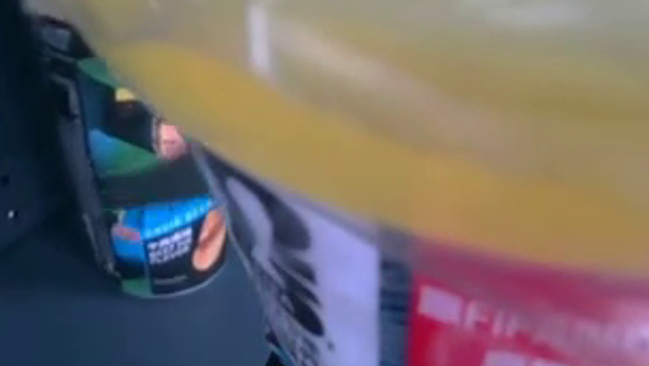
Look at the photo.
[request] What's the depth to the point at (86, 247) (centimeters)? A rough figure will do. Number only.
[reply] 38
[request] What's the camera depth reading for the point at (107, 286) (centimeters)? A rough figure will do. Number only.
[reply] 36
[request] Distance of the point at (43, 141) from the lens (centimeters)? A rough figure will do. Number only.
[reply] 36
[request] Is the point at (192, 313) less than 20 centimetres away from where the picture was taken?
[reply] nope
